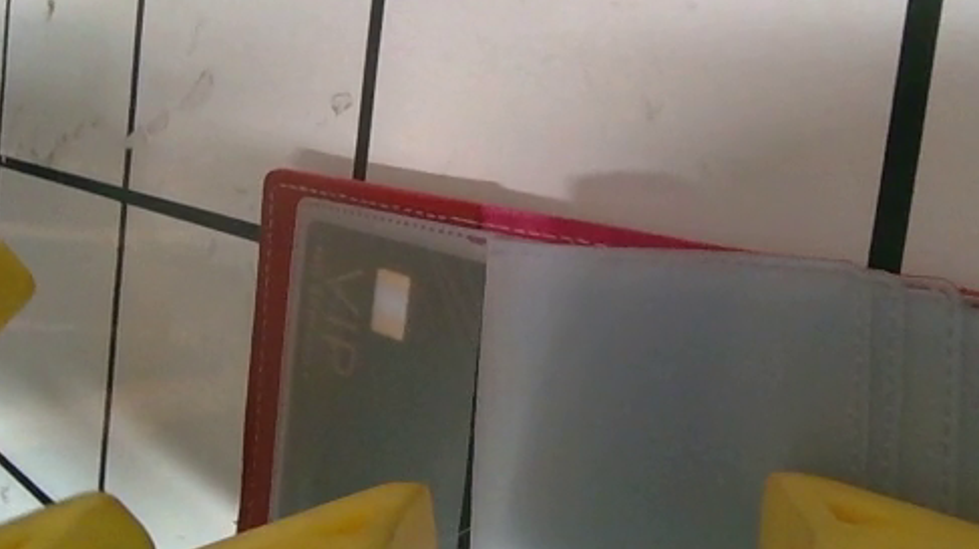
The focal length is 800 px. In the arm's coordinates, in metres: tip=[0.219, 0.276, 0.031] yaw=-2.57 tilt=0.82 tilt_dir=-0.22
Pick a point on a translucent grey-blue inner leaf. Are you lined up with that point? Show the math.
Translucent grey-blue inner leaf: pixel (620, 441)
Where the gripper would land, going straight down: (652, 498)
Gap right in the image ~ -0.004 m
Gap up in the image ~ 0.007 m
Image right, in the arm's axes = (cos(yaw), sin(yaw)) = (cos(-2.57), sin(-2.57)) = (-0.841, -0.541)
Image up, in the arm's axes = (-sin(yaw), cos(yaw)) = (0.541, -0.841)
Move = gap right * image right + gap up * image up = -0.004 * (-0.841, -0.541) + 0.007 * (0.541, -0.841) = (0.007, -0.004) m
Target = tip + move = (0.219, 0.276) + (0.007, -0.004) = (0.226, 0.272) m
Length of the move = sqrt(0.007**2 + (-0.004)**2) = 0.008 m
Lined up (within 0.02 m)? 0.008 < 0.02, so yes
